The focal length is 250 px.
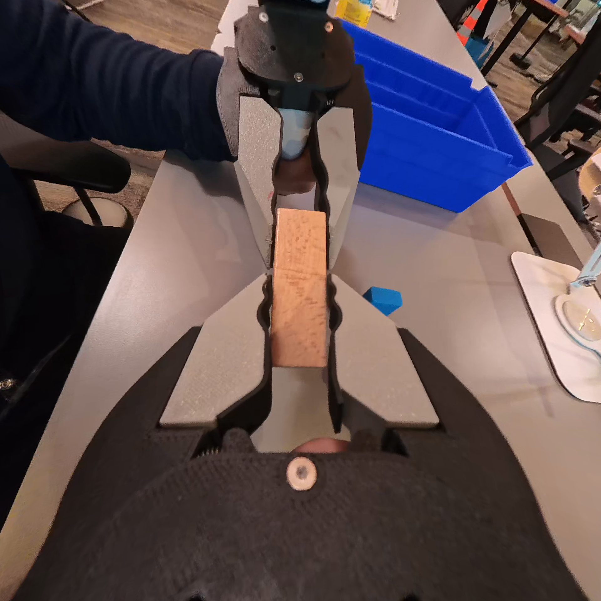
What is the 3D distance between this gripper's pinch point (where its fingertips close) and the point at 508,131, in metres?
0.442

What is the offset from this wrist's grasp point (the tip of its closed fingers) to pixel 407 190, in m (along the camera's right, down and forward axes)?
(0.163, -0.154, 0.232)

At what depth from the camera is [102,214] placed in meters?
1.042

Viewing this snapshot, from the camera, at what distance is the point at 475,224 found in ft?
1.366

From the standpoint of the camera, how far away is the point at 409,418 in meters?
0.064

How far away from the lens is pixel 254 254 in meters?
0.273

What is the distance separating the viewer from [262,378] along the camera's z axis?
0.242ft

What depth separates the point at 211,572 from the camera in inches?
1.51

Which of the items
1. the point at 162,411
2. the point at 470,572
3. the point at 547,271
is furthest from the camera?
the point at 547,271

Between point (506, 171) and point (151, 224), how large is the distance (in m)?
0.444

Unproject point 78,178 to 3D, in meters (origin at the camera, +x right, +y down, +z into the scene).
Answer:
(-0.294, -0.162, 0.334)

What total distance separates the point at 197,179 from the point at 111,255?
20.8 centimetres

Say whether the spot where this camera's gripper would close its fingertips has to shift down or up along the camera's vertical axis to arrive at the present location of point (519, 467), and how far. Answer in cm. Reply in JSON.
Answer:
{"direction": "down", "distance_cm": 5.1}

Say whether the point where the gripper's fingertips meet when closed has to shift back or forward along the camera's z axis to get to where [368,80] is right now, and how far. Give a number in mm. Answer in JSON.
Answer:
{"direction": "forward", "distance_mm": 271}

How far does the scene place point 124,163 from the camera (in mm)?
366

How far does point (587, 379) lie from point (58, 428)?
1.809ft

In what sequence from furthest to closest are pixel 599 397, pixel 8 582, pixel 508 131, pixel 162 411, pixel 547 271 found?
1. pixel 547 271
2. pixel 508 131
3. pixel 599 397
4. pixel 8 582
5. pixel 162 411

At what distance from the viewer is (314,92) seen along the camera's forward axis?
0.158 metres

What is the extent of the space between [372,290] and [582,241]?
0.574 meters

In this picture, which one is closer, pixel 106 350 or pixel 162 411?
pixel 162 411

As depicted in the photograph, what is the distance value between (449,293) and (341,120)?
26.0 cm

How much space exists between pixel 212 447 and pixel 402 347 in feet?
0.212

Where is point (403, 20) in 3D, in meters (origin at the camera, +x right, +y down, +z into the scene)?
(0.344, -0.930, 0.837)

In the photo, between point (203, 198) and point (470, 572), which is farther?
point (203, 198)

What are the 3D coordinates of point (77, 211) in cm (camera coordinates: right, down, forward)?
(-88.8, -35.4, 100.3)

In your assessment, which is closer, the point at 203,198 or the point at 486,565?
the point at 486,565

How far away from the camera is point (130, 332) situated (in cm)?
20.6
